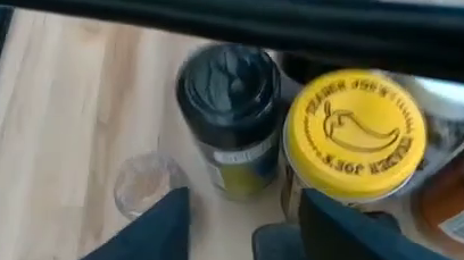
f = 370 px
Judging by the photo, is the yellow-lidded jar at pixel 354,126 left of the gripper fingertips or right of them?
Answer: Right.
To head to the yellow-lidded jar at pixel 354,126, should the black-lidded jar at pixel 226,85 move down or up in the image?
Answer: Down.
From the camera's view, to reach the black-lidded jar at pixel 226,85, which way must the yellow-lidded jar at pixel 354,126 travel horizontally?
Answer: Left.
